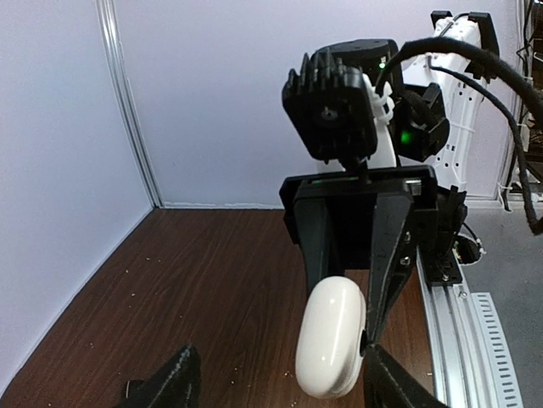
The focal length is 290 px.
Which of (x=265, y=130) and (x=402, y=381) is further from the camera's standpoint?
(x=265, y=130)

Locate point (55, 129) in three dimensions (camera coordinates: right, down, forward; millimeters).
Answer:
(-508, -188, 494)

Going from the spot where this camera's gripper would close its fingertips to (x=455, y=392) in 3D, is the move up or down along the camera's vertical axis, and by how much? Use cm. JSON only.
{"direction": "down", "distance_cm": 18.3}

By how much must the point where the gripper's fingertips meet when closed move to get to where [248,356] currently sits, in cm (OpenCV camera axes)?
(-4.6, 15.8, 28.9)

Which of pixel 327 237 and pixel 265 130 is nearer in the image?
pixel 327 237

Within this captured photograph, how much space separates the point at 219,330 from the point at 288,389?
15.4 centimetres

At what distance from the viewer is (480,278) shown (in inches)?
16.63

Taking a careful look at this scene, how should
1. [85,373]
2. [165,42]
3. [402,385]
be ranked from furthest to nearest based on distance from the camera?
[165,42], [85,373], [402,385]

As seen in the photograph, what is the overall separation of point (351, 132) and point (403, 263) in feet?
0.287

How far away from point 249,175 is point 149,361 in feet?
1.694

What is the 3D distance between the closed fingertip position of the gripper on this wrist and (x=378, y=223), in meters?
0.082

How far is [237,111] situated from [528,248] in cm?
74.6

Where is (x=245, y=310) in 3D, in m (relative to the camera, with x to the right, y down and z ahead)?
(-0.056, 0.164, 0.457)

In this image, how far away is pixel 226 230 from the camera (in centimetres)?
66.5

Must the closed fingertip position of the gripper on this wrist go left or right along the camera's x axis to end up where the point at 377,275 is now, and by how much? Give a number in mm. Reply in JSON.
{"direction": "right", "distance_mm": 45}

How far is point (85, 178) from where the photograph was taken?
1.945 ft

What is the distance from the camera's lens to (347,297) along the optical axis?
110mm

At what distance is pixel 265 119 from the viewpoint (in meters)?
0.663

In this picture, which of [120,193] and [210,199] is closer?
[120,193]

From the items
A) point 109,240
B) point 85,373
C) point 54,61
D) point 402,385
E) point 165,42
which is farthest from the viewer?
point 109,240

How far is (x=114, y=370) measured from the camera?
0.363 metres

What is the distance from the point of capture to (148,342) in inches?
16.19

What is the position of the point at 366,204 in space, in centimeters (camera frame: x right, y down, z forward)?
(5.0, -0.5, 15.8)

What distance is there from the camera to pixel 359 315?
0.109 meters

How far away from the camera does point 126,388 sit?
0.314m

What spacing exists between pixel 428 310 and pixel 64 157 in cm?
80.0

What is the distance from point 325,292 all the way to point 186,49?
0.703m
